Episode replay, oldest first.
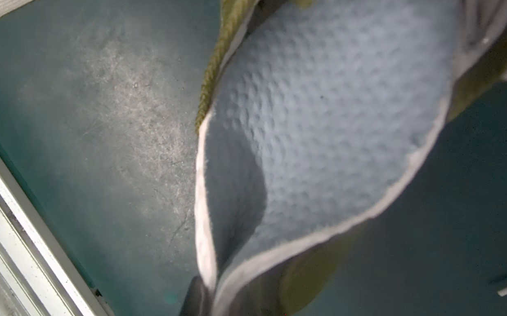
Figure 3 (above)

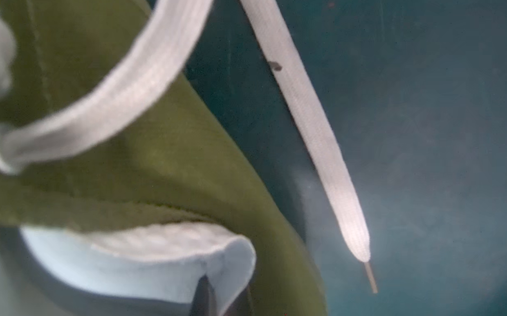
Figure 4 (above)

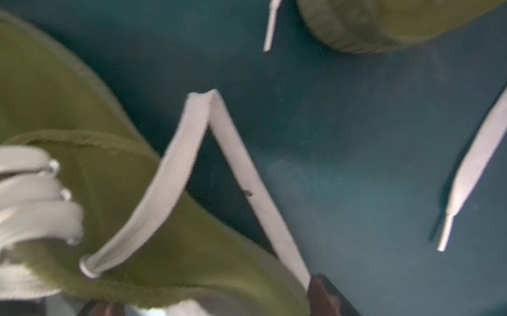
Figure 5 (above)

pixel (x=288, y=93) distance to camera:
166 millimeters
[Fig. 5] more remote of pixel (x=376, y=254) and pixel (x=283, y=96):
pixel (x=376, y=254)
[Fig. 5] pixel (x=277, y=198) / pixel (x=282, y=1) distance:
108 millimeters
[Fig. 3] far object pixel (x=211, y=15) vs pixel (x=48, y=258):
pixel (x=48, y=258)
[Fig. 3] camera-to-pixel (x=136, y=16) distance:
167 millimeters
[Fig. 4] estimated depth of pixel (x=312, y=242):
147 millimeters
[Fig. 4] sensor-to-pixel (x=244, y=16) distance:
112 millimeters
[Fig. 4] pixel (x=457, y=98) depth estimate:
132 millimeters
